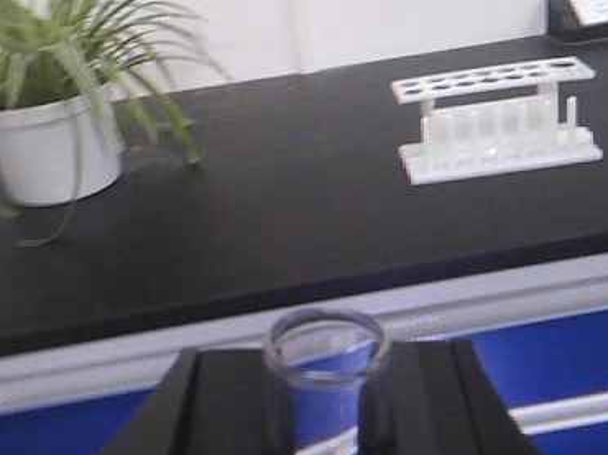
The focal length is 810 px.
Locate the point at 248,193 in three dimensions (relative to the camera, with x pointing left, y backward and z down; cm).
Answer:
(6.4, -95.3, -4.0)

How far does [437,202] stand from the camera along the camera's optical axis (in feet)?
2.819

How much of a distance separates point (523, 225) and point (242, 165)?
39.0 centimetres

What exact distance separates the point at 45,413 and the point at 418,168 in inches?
18.72

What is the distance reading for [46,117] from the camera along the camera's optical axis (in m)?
0.931

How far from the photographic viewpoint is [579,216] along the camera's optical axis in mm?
788

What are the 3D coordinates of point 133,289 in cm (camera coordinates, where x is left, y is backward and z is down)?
(16.1, -77.9, 5.9)

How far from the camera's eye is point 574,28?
4.356ft

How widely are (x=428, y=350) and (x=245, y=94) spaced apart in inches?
48.54

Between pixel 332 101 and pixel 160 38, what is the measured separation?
1.093 ft

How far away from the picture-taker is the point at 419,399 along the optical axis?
0.332ft

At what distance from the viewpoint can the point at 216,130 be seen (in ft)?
3.838

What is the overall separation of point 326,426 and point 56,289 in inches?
29.12

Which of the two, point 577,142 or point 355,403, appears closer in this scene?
point 355,403

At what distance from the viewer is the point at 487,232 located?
782 mm

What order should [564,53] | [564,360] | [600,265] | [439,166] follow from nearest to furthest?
1. [600,265]
2. [564,360]
3. [439,166]
4. [564,53]

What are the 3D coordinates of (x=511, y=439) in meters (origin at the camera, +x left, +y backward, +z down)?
(-0.024, -0.095, 0.025)

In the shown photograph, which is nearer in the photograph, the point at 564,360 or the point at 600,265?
the point at 600,265

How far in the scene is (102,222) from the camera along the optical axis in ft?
3.047

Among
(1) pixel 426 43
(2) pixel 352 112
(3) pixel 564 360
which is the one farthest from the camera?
(1) pixel 426 43

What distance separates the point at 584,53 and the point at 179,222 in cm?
74.4

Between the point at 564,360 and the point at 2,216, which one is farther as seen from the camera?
the point at 2,216

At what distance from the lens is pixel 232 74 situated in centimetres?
139.5
